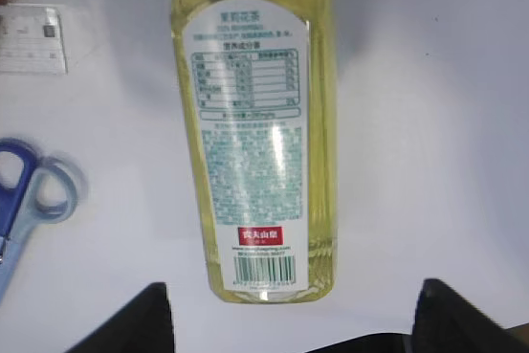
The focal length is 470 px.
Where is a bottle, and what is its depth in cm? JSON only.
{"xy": [254, 136], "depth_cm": 17.5}
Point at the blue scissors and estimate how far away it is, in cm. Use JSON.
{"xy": [17, 193], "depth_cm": 25.6}
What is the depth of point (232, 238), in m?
0.196
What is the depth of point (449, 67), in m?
0.223
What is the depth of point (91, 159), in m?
0.253
